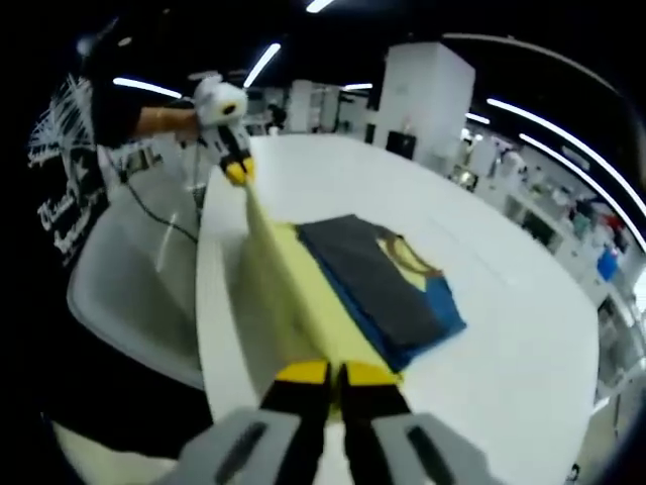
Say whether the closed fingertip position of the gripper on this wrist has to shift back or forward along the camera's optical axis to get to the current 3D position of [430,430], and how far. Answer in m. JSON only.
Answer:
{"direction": "back", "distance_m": 0.082}

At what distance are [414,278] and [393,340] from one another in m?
0.138

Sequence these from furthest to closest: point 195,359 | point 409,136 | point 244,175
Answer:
point 409,136 > point 244,175 > point 195,359

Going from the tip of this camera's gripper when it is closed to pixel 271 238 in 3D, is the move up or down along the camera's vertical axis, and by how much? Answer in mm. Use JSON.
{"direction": "up", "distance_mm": 76}

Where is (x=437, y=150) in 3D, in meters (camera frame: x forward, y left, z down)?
(2.333, -1.437, -1.519)

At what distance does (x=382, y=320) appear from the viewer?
26.3 centimetres

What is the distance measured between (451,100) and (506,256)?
3033 mm

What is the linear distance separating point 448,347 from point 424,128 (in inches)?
114.74

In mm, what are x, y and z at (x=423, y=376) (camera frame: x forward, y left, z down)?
(211, -110, 138)

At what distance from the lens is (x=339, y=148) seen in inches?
48.55

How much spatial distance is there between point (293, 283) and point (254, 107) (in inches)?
241.47

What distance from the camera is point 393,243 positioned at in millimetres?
416

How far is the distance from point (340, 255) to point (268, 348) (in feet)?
0.653

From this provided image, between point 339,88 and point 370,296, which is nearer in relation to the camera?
point 370,296

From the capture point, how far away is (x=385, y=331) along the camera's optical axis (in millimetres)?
248

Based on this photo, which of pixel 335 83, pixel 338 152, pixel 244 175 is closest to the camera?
pixel 244 175

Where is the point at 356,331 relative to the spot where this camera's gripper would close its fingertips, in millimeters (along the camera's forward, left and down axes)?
(127, -20, 33)

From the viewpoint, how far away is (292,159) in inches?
34.17

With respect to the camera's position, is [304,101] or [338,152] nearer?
[338,152]

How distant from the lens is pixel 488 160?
1717 mm

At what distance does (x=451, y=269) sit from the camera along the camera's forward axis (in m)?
0.382

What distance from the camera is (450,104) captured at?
205.7 cm

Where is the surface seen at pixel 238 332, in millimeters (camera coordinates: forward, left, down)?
(229, 113, 86)

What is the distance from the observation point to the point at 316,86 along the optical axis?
170.51 inches

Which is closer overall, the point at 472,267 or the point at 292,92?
the point at 472,267

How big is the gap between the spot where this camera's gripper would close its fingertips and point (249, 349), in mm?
145

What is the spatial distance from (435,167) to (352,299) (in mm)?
3070
